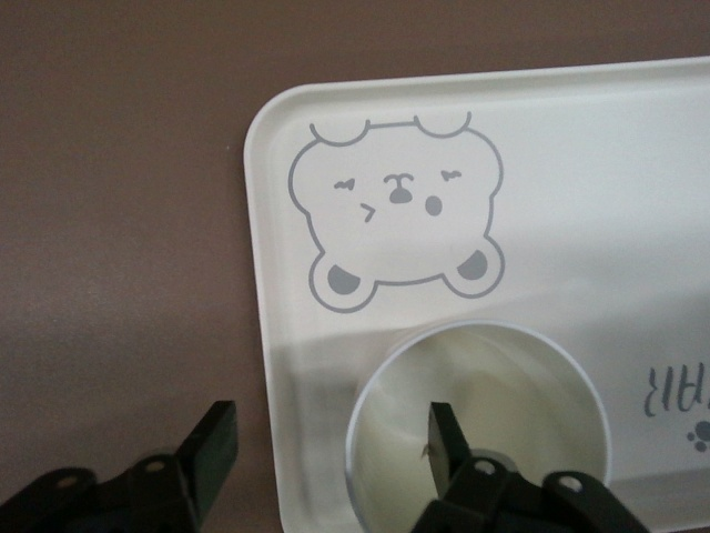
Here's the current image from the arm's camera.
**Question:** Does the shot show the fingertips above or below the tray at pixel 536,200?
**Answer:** below

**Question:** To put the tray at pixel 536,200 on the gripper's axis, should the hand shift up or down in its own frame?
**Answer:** up

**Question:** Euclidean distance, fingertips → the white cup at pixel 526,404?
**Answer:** ~8.2cm

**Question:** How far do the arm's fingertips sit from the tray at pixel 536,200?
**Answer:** ~14.5cm

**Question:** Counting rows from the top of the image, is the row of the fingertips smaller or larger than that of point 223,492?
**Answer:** smaller

